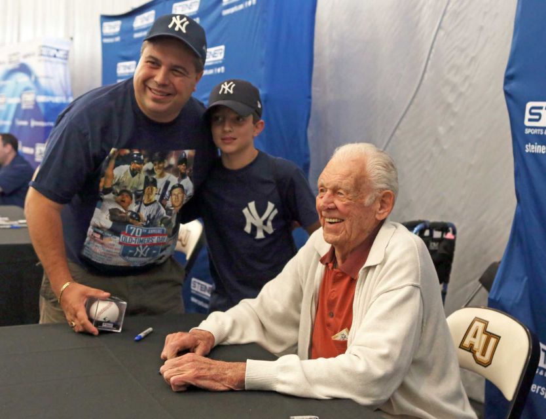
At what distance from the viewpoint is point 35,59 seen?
29.0 feet

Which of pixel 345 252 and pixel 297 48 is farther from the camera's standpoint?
pixel 297 48

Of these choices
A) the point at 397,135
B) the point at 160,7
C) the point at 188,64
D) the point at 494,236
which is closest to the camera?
the point at 188,64

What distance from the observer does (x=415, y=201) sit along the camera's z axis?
3.72m

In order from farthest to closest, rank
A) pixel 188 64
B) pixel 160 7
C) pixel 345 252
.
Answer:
pixel 160 7
pixel 188 64
pixel 345 252

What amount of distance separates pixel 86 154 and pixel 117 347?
710 millimetres

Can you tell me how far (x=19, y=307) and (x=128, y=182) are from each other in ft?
6.85

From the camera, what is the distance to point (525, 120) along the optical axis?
2.42 meters

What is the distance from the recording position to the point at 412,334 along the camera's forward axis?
157 centimetres

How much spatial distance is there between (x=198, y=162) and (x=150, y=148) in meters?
0.30

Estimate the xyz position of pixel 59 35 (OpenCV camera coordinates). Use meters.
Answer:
(-3.39, -2.76, 9.52)

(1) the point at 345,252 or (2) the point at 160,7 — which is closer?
(1) the point at 345,252

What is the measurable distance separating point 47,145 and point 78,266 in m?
0.50

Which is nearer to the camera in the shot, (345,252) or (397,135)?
(345,252)

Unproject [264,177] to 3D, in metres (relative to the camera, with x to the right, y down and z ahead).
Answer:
(-0.04, -0.14, 2.66)

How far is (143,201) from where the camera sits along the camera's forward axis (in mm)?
2232

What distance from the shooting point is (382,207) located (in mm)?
1807

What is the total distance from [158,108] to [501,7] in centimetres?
200

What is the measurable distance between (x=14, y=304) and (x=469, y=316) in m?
2.89

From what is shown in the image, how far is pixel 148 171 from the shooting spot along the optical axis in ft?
7.27

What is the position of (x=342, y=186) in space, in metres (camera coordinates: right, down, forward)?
(0.21, -0.07, 1.79)

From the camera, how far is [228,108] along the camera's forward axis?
2549mm

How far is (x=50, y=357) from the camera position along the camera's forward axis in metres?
1.69
